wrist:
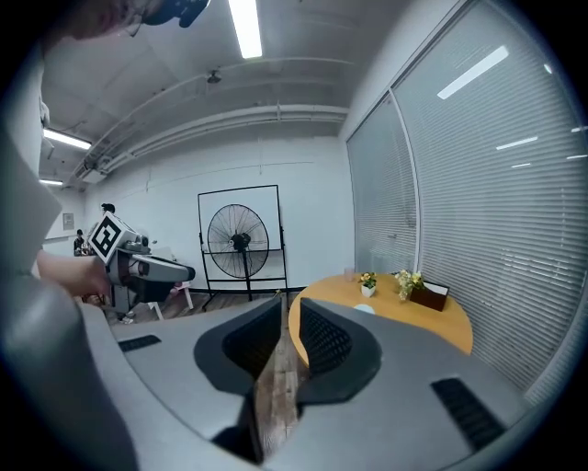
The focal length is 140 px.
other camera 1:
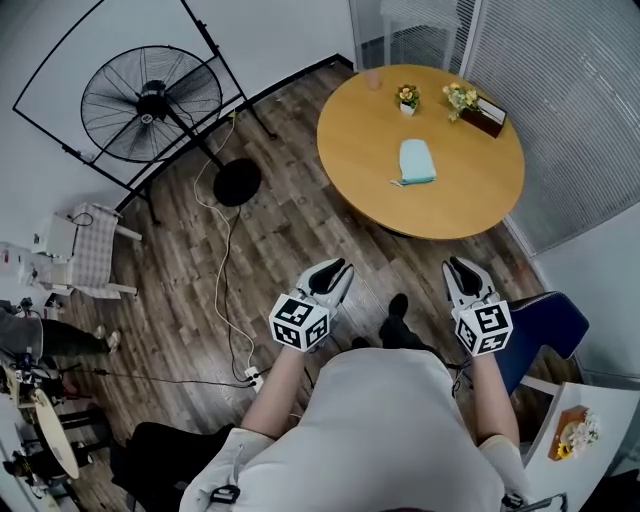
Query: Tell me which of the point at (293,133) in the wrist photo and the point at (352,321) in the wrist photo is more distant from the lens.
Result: the point at (293,133) in the wrist photo
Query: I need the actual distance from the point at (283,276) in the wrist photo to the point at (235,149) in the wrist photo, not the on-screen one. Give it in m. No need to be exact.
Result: roughly 2.5 m
